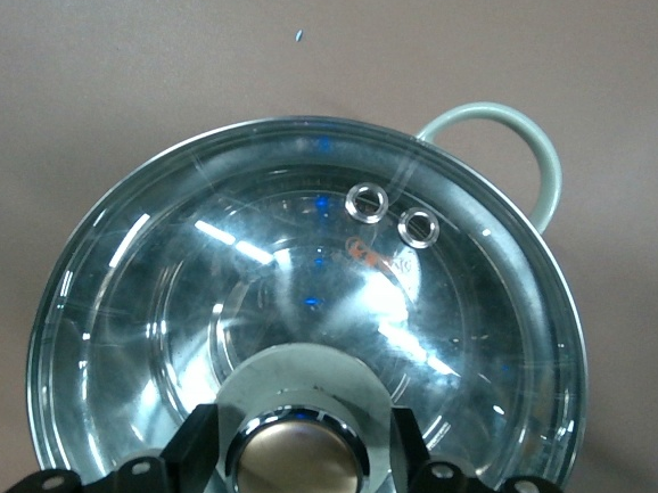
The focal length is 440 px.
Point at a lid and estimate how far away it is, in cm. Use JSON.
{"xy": [344, 236], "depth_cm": 23.8}
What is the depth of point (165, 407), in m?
0.23
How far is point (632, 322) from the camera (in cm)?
32.3
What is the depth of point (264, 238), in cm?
23.0
